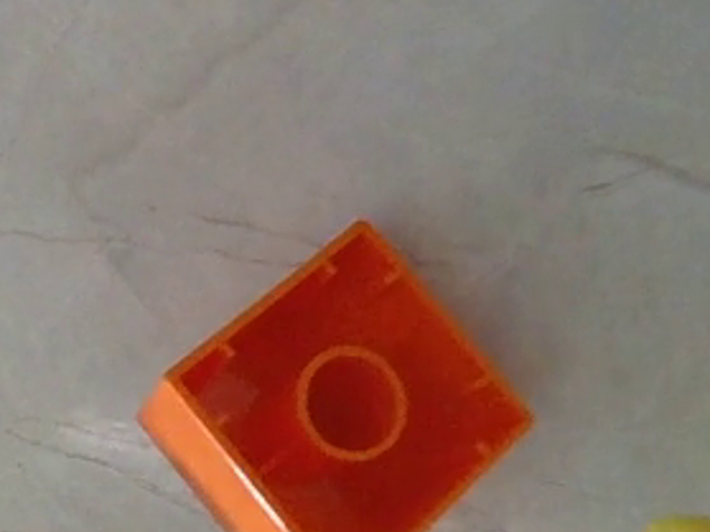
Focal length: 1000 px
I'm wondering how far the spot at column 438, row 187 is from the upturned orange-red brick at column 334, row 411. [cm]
about 3.1cm

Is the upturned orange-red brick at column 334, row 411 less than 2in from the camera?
no

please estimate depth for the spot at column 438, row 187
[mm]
about 128mm

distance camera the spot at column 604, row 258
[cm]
about 12.5cm

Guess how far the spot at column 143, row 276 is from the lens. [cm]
about 14.2cm

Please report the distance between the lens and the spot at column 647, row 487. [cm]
about 12.9cm

